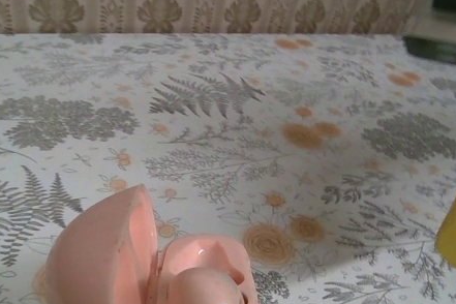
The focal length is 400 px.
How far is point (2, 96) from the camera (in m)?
0.390
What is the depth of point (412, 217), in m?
0.364
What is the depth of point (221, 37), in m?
0.609
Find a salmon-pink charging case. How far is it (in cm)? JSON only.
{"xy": [108, 280], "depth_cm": 6.2}
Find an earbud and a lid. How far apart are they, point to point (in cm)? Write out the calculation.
Earbud: pixel (205, 298), depth: about 6.5 cm
Lid: pixel (103, 256), depth: about 6.6 cm
Gap in the image plane: about 1.8 cm
Depth gap = 6.6 - 6.5 = 0.1 cm
Total distance = sqrt(gap in the image plane^2 + depth gap^2) = sqrt(1.8^2 + 0.1^2) = 1.8 cm
